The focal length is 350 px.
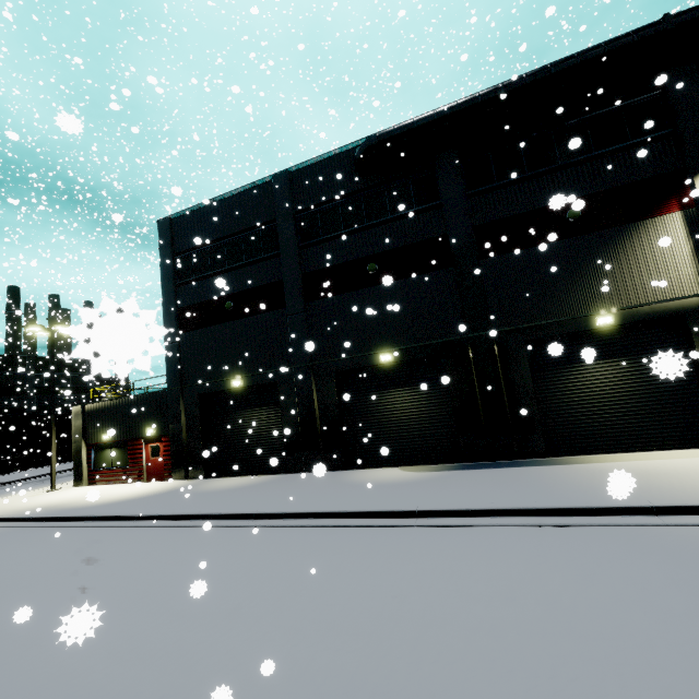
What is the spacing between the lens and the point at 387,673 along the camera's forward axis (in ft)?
13.7

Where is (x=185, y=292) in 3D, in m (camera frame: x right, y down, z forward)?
(-9.30, -3.24, 19.77)

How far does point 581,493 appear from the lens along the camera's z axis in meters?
8.60

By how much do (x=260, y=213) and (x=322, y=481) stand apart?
13644 mm

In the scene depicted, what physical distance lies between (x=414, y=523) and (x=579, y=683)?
198 inches

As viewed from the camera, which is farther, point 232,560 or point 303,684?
point 232,560

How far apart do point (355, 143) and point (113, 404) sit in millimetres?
20037

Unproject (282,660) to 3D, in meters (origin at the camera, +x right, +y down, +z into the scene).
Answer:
(-0.89, 4.10, 4.62)

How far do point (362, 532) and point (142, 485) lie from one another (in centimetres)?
1519

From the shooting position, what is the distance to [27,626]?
6.35 m

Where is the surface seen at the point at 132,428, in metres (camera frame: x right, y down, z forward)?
(-12.58, 4.59, 20.28)

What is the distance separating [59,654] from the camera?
539 centimetres

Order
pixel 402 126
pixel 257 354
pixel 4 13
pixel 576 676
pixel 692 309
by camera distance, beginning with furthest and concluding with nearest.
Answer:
pixel 257 354 → pixel 402 126 → pixel 692 309 → pixel 4 13 → pixel 576 676

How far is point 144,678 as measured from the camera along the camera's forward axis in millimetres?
4613

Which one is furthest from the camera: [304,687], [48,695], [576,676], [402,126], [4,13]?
[402,126]

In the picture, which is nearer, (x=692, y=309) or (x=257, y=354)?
(x=692, y=309)

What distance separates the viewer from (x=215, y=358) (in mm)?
18594

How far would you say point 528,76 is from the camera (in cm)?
1291

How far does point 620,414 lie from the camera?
1241 cm

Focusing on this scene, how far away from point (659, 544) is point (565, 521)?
5.17ft

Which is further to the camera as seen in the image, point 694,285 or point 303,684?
point 694,285

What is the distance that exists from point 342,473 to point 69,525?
10.3 m

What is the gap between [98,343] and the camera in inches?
29.7
